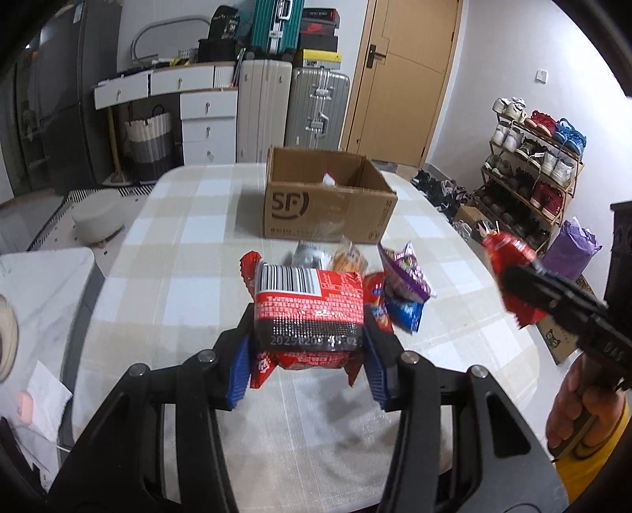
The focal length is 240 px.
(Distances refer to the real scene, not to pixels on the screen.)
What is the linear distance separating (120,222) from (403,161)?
9.974 feet

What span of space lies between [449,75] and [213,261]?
337.8 centimetres

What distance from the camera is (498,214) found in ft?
5.361

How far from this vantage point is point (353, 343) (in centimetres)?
9.5

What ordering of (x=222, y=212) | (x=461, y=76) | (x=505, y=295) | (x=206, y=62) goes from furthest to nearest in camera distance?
(x=461, y=76)
(x=206, y=62)
(x=222, y=212)
(x=505, y=295)

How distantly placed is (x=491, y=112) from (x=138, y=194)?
338.4cm

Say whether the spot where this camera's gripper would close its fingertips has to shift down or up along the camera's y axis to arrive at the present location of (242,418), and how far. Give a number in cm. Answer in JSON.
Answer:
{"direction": "down", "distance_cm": 14.9}

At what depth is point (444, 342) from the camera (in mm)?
325

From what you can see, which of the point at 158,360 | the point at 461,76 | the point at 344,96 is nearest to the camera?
the point at 158,360

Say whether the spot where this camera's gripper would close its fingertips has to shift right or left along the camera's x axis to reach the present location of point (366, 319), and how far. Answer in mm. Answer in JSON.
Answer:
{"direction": "right", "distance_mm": 26}

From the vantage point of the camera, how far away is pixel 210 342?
278 millimetres

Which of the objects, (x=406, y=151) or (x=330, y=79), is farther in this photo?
(x=406, y=151)

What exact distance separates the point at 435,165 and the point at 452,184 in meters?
0.809

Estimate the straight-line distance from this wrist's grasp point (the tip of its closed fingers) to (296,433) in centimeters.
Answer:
18.2

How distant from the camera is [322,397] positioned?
25.0 cm

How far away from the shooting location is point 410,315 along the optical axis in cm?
33.2

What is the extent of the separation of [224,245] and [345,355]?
0.364 metres

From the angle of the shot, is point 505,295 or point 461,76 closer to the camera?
point 505,295

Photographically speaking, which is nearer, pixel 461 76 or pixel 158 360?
pixel 158 360

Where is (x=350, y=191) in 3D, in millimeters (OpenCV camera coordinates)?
(69, -100, 405)

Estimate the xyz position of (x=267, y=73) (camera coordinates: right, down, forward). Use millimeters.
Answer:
(-275, -1148, 1270)

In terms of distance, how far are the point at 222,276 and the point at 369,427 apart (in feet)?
0.977

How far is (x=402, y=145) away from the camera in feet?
8.812

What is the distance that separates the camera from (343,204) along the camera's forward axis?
16.84 inches

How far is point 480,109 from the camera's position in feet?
6.286

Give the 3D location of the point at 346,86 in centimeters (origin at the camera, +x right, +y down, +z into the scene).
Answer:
(25.8, -114.4, 141.6)

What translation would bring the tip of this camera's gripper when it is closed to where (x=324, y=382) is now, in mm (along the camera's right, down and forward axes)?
(18, 124, 135)
